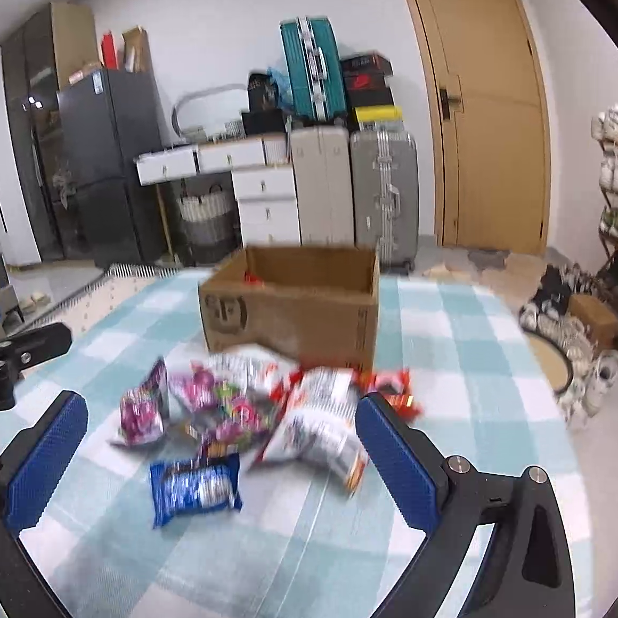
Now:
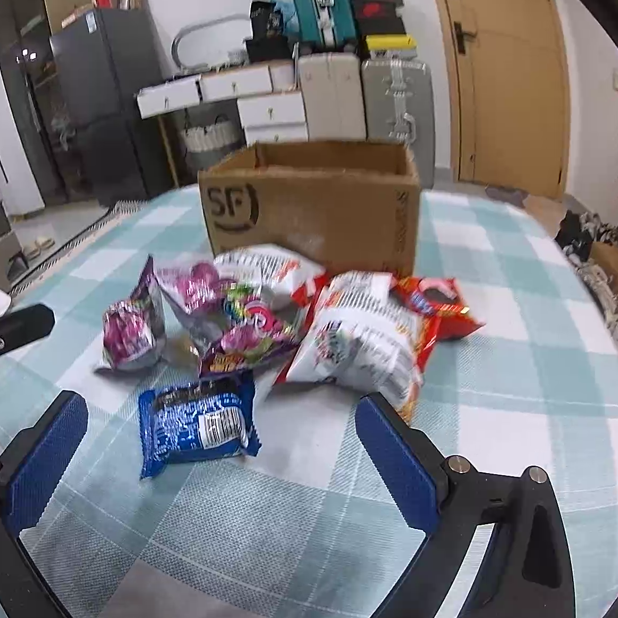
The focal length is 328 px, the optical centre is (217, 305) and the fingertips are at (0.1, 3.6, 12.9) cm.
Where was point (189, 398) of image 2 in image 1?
[191, 470]
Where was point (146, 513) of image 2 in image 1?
[157, 551]
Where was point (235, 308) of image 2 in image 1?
[226, 407]
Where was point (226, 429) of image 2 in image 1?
[218, 492]
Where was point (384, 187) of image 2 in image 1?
[347, 306]
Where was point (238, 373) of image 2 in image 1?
[228, 454]
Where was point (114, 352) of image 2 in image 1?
[130, 432]
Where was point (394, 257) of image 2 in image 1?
[357, 354]
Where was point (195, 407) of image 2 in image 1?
[195, 476]
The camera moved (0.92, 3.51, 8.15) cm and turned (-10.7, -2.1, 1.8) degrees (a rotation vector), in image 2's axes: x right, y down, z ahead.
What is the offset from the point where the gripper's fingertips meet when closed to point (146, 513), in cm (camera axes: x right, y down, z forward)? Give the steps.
In image 1: (157, 551)
Lens distortion: too large to triangulate
Estimated depth ~ 18.4 cm
Right of the camera ~ -4.8 cm
Down from the camera ~ 13.9 cm
Offset = (right, down, depth) - fingertips = (-4.8, 13.9, 18.4) - (0.1, 3.6, 12.9) = (-4.9, 10.3, 5.5) cm
Between the fingers? no
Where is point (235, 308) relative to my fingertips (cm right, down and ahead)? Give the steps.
In image 1: (226, 407)
Lens distortion: too large to triangulate
Estimated depth ~ 22.7 cm
Right of the camera = (x - centre x) * depth / focal length = (235 - 217) * 22.7 / 328 = 1.2 cm
Down from the camera = (y - centre y) * depth / focal length = (308 - 305) * 22.7 / 328 = 0.2 cm
Offset = (right, down, depth) - fingertips = (1.2, 0.2, 22.7) - (0.1, 3.6, 12.9) = (1.1, -3.4, 9.8) cm
Between the fingers? no
